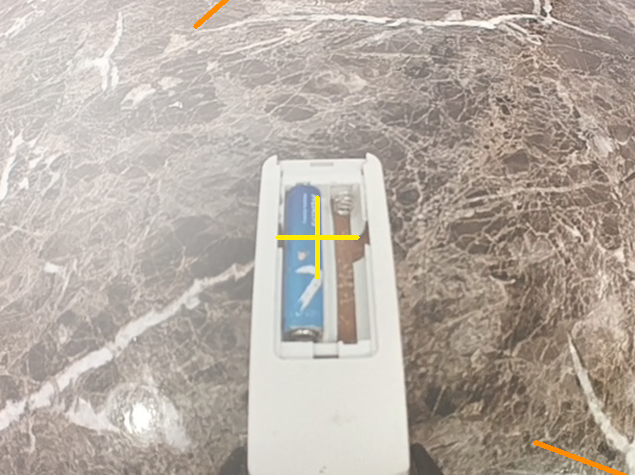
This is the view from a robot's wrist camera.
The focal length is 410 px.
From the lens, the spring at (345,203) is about 119 mm away.
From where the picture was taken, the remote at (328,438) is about 80 mm away.
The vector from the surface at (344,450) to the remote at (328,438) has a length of 4 mm.
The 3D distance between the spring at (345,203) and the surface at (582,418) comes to 101 mm.
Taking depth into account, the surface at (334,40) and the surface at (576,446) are 184 mm apart.
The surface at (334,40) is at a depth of 170 mm.
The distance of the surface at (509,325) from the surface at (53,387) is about 148 mm.
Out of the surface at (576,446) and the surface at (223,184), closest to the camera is the surface at (576,446).
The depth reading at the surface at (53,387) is 110 mm.
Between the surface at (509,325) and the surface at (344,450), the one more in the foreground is the surface at (344,450).
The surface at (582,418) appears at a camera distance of 100 mm.
